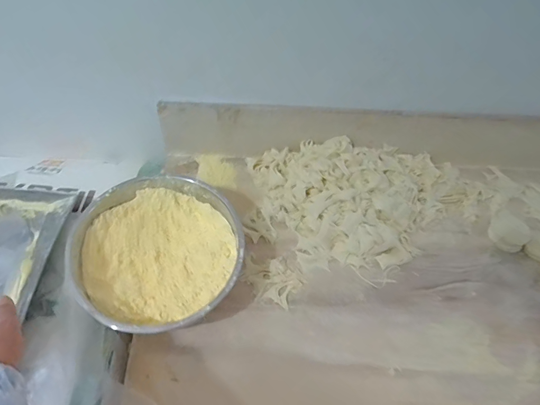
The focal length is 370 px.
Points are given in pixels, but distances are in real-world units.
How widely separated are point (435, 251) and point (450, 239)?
0.04 meters

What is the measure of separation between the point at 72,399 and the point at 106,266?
7.13 inches

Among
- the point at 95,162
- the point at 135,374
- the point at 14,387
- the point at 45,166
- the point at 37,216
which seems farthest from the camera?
the point at 95,162

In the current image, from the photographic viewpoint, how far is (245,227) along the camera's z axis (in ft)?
2.17

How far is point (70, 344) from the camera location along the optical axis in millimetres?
502

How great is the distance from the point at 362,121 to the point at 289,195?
0.19 meters

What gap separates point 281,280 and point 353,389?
0.18 metres

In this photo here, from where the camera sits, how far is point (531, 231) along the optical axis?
0.68 m

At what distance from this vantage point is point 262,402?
0.52 m

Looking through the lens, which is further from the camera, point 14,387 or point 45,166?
point 45,166

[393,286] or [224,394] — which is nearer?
[224,394]

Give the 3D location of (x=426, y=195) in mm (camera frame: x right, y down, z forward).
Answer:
(282, -12, 699)

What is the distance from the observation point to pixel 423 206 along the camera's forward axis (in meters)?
0.70

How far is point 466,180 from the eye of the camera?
738 mm

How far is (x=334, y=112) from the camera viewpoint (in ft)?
2.24

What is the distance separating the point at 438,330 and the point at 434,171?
0.933 ft

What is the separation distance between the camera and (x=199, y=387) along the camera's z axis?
20.47 inches

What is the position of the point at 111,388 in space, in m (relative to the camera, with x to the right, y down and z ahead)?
(-0.216, 0.253, 0.491)

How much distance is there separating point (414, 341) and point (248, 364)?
25.5 cm

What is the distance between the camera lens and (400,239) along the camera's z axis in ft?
2.18

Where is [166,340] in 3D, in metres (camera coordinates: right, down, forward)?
(-0.153, 0.204, 0.538)

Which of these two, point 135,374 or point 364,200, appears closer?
point 135,374

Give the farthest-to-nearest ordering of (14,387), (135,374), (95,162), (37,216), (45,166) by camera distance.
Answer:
1. (95,162)
2. (45,166)
3. (37,216)
4. (135,374)
5. (14,387)
